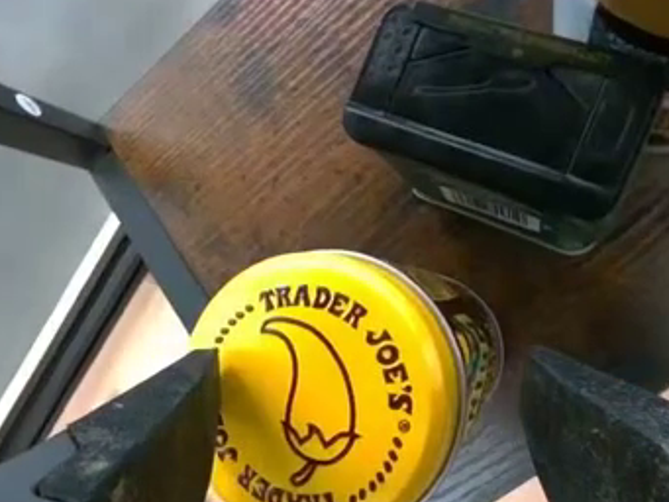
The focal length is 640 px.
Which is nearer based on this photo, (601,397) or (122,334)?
(601,397)

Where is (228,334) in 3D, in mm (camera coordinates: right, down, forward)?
(-18, 14, 106)

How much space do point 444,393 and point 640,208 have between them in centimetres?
12.5

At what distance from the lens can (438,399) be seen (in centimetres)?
9.7

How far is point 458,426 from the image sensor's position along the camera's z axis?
0.099 metres

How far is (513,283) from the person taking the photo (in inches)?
7.91

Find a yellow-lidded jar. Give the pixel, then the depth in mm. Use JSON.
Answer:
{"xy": [322, 422], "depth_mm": 99}

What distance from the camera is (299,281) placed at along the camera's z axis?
104 millimetres

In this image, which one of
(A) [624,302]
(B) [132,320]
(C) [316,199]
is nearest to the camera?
(A) [624,302]

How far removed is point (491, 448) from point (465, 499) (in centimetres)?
1.8

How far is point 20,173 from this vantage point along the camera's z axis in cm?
145.2

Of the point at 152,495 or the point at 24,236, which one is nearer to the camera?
the point at 152,495

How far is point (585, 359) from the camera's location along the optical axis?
0.193 metres

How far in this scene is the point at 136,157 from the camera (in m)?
0.246

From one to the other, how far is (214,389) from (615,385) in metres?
0.057

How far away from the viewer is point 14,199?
4.768 feet

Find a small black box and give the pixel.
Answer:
(509, 104)

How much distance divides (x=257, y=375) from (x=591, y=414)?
5.0 centimetres

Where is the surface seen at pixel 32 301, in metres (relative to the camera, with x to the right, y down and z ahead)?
(-0.687, 0.114, 1.416)
